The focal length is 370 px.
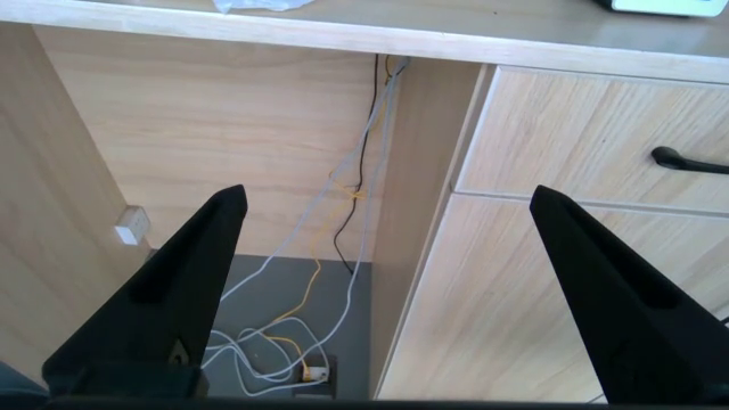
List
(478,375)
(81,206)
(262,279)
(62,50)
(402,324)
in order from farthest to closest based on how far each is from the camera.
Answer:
(262,279) > (81,206) > (62,50) > (478,375) > (402,324)

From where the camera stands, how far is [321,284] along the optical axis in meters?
1.250

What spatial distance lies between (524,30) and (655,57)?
79mm

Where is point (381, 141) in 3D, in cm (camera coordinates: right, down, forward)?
(3.4, -17.7, 94.6)

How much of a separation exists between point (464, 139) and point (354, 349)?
37.55 inches

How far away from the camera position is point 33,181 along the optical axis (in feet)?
2.697

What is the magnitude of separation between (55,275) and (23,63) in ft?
1.523

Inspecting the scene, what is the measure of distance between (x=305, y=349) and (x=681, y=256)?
3.112 ft

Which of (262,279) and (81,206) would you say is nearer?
(81,206)

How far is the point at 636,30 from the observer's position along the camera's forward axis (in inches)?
10.51

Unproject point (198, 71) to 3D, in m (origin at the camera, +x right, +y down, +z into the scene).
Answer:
(-0.368, -0.313, 0.840)

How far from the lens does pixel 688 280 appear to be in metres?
0.426

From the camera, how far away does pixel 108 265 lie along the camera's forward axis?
42.72 inches

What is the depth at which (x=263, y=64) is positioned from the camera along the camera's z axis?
822mm

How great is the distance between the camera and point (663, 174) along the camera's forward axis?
310 millimetres

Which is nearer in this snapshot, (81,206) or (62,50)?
(62,50)

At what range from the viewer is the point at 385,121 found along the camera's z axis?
2.941 ft

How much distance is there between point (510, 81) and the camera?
25.0 centimetres

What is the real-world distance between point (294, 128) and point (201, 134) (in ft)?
0.792

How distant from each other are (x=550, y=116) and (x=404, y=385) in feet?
2.025

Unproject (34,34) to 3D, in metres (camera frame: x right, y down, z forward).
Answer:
(-0.689, -0.373, 0.802)

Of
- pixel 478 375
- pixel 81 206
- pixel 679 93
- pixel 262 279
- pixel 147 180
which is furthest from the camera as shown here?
pixel 262 279

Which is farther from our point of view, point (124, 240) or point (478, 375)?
point (124, 240)
